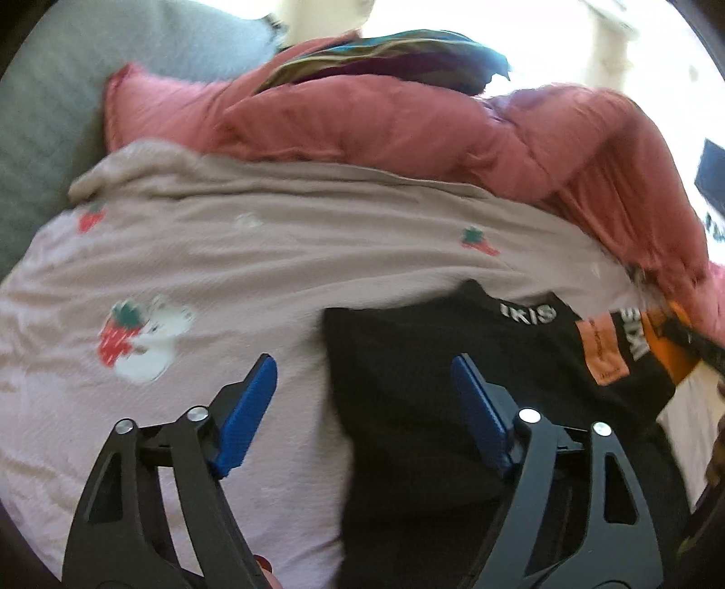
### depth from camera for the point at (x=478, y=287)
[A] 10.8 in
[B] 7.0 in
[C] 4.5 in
A

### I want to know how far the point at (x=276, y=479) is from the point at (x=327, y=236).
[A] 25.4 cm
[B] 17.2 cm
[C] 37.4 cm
A

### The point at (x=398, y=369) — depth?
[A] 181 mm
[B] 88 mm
A

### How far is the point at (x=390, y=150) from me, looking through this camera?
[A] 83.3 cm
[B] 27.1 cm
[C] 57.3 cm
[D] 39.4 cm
D

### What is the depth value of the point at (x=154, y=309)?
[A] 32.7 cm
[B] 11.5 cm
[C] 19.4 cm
C

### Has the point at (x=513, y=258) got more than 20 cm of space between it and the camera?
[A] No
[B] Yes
B

